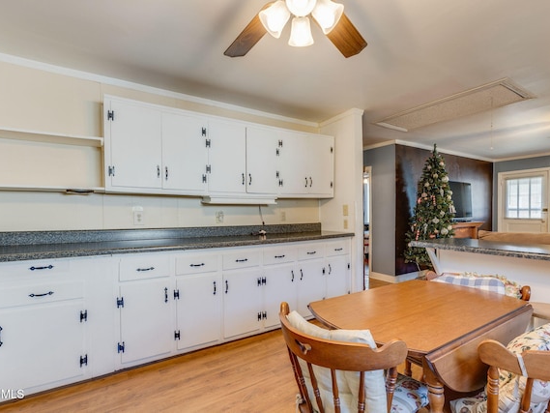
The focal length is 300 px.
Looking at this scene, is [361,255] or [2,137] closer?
[2,137]

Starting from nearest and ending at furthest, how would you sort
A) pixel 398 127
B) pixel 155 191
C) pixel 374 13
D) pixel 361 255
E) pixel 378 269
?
1. pixel 374 13
2. pixel 155 191
3. pixel 361 255
4. pixel 398 127
5. pixel 378 269

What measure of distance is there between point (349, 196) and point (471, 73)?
1617 millimetres

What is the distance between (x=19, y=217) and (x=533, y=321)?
11.8 ft

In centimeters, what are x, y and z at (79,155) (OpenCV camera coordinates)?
(-166, -44, 256)

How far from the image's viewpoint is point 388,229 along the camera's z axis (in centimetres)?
488

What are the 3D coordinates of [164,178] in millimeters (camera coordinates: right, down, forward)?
(-972, -248, 2649)

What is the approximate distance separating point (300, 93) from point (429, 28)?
51.4 inches

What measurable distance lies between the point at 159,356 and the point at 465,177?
252 inches

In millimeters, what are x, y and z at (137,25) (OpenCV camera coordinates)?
(-886, -1170, 1942)

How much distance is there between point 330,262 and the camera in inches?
126

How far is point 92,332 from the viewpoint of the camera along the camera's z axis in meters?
2.06

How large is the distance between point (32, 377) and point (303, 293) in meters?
2.13

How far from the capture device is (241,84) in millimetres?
2790

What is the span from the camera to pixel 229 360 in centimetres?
234

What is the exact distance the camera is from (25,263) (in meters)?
1.88

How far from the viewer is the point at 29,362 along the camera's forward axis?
1.88 metres

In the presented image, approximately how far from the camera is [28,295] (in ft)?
6.17

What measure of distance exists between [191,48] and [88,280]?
1.80 metres

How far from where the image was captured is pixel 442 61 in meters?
2.34

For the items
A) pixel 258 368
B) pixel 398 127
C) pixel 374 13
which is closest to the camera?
pixel 374 13

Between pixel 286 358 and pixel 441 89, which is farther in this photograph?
pixel 441 89

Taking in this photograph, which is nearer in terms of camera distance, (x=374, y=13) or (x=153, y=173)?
(x=374, y=13)
